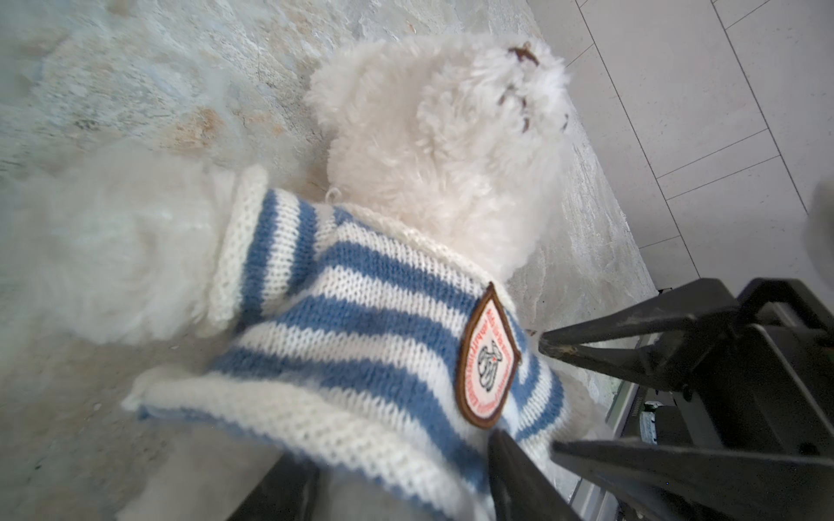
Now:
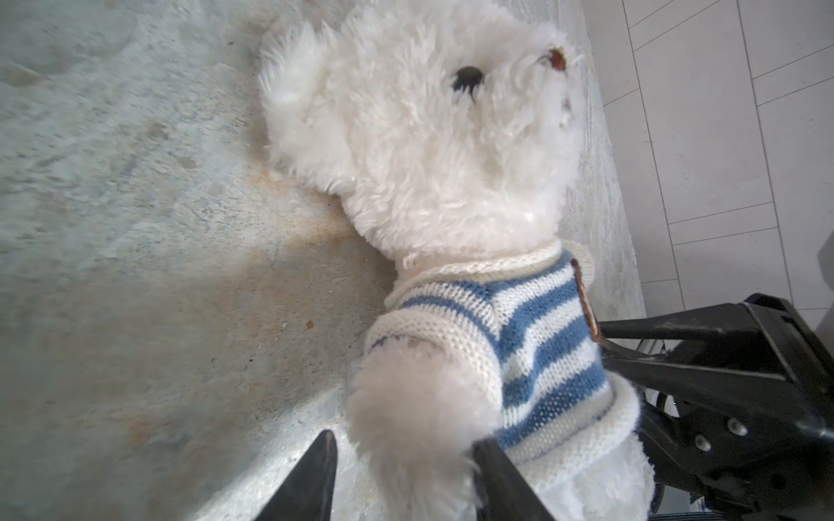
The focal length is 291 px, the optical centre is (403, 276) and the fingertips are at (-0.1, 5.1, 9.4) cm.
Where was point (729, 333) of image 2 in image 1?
[702, 318]
